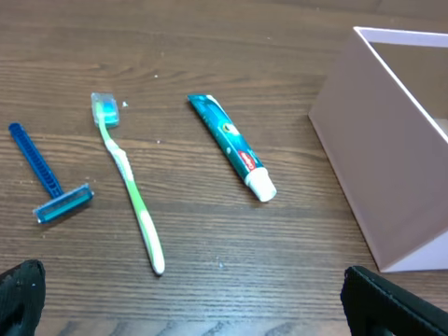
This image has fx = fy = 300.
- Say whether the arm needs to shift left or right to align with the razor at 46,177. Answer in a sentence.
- Aligning the TCP with the razor at 46,177 requires a shift to the left.
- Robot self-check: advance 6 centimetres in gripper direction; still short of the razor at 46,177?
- yes
